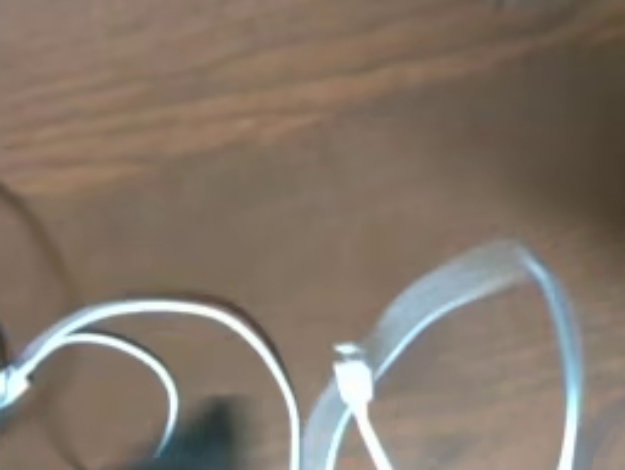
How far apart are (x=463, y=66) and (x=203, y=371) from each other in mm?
205

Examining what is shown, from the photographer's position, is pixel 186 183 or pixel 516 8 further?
pixel 186 183

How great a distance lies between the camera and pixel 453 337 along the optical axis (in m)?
0.375

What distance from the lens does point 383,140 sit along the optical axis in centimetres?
41.6

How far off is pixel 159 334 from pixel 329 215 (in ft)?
0.340

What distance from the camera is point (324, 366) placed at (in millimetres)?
391

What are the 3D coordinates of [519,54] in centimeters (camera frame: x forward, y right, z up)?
(40.6, 11.0, 9.6)

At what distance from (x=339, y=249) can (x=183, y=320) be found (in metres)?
0.086

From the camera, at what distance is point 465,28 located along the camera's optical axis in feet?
1.379

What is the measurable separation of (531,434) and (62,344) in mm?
242

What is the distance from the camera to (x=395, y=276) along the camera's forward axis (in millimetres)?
392

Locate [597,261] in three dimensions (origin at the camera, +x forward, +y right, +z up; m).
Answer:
(0.363, 0.136, -0.013)

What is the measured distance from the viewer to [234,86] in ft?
1.488

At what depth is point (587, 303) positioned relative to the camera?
0.359 m

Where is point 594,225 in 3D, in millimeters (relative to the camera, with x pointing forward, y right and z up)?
(367, 137, 4)

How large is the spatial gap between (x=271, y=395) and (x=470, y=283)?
110mm

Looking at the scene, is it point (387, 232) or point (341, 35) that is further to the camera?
point (341, 35)

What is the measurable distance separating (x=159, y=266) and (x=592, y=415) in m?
0.231

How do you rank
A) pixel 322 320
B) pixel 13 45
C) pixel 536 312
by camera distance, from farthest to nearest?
1. pixel 13 45
2. pixel 322 320
3. pixel 536 312

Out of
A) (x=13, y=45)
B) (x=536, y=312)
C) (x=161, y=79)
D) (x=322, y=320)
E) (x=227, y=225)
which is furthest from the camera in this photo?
(x=13, y=45)

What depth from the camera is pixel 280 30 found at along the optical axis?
17.91 inches

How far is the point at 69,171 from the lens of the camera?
0.468 meters

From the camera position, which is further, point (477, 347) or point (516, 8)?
point (516, 8)
